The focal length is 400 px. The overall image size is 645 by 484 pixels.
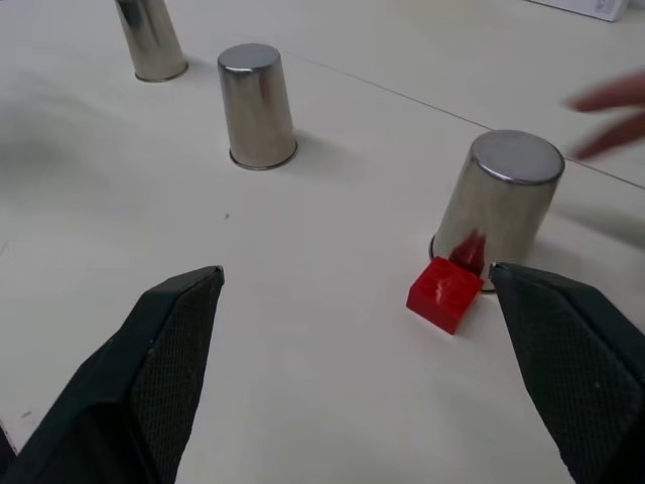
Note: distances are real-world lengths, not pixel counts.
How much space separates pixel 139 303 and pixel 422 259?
19.8 centimetres

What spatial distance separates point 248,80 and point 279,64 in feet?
0.088

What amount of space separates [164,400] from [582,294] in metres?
0.078

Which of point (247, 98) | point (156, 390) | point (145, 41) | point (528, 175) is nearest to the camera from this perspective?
point (156, 390)

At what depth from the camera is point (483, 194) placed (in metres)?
0.191

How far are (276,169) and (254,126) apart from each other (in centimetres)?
3.8

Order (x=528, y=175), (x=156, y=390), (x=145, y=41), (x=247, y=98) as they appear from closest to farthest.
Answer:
(x=156, y=390) < (x=528, y=175) < (x=247, y=98) < (x=145, y=41)

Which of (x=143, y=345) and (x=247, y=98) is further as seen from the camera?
(x=247, y=98)

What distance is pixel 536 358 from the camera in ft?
0.269

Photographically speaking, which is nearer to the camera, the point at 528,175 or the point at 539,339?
the point at 539,339

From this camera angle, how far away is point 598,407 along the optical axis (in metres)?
0.064

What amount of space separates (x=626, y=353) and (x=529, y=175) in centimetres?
13.8

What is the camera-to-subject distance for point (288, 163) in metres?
0.312

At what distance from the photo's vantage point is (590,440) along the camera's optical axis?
6.5 cm

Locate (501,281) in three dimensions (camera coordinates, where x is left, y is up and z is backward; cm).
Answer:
(-4.6, -1.0, -9.9)

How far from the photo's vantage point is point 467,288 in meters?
0.207

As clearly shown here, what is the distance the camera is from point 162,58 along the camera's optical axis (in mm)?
397

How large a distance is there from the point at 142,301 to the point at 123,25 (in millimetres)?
402

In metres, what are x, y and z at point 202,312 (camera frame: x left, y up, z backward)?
(0.025, -0.015, -0.086)

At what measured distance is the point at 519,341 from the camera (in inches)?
3.54

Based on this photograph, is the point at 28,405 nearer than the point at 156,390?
No

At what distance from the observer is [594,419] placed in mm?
65

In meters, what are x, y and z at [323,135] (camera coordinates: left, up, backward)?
(-0.005, 0.089, -0.334)
